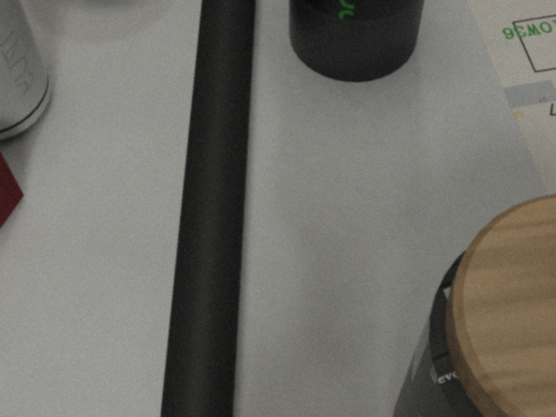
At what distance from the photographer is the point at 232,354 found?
0.959 feet

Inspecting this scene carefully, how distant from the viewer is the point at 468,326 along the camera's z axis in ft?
0.613

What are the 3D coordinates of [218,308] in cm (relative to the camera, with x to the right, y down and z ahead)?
(-2.1, 3.5, 29.4)

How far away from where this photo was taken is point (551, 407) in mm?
177

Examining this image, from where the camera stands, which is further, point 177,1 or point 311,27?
point 177,1

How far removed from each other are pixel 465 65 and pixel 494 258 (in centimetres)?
20.2

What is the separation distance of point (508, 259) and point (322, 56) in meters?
0.191

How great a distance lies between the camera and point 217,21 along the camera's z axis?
36.0 centimetres

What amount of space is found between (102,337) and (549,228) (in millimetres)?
181

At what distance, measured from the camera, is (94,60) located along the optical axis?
1.257ft

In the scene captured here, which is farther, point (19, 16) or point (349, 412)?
point (19, 16)

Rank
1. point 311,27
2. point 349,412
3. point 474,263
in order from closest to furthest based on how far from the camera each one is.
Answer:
1. point 474,263
2. point 349,412
3. point 311,27

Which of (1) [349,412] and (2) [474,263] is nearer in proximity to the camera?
(2) [474,263]

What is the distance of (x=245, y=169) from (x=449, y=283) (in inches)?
5.49

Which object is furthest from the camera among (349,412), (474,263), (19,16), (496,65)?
(496,65)

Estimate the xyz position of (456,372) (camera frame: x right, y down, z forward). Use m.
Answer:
(0.042, 0.038, 0.194)

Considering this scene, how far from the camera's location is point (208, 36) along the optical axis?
0.358 m

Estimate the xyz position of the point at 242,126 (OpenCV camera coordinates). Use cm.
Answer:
(-1.4, -3.3, 33.9)

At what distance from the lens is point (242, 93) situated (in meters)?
0.346

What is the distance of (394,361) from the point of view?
12.15 inches

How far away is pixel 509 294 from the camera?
0.625 ft

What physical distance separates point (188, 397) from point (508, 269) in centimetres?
12.7
